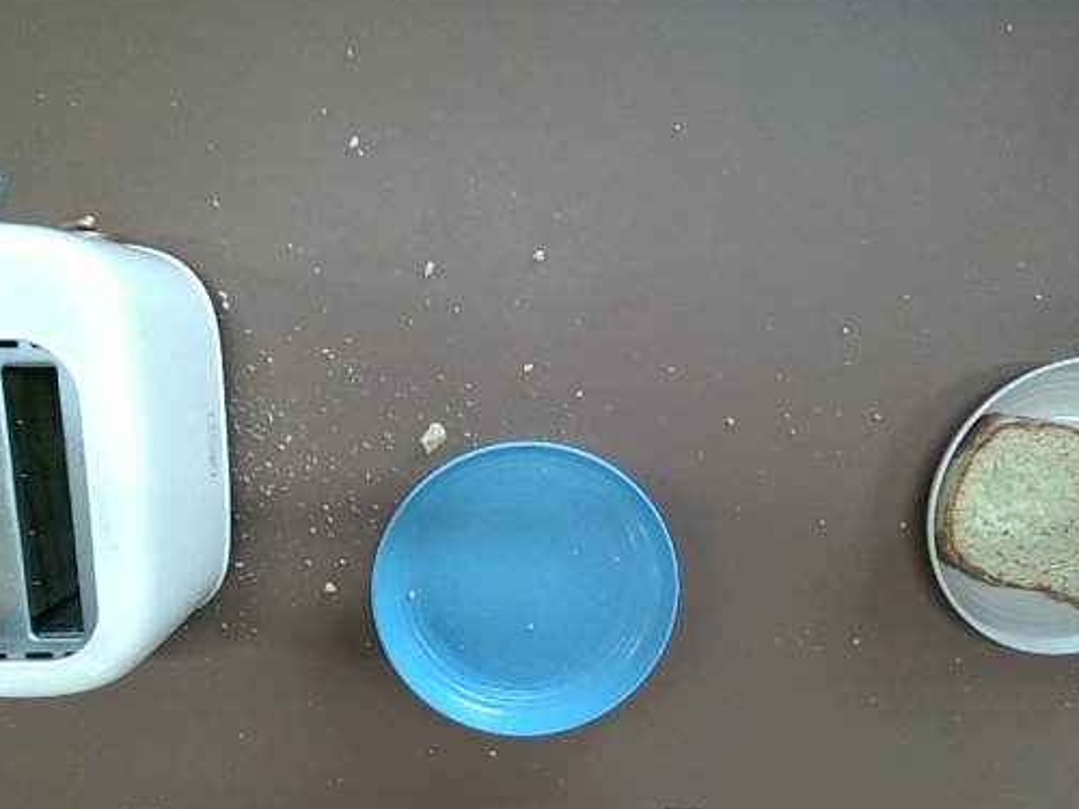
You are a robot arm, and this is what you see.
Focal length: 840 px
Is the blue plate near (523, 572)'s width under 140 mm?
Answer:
No.
